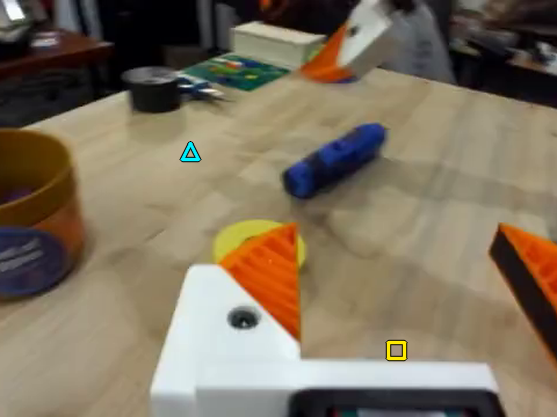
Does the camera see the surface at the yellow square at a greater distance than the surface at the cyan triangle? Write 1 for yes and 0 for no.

0

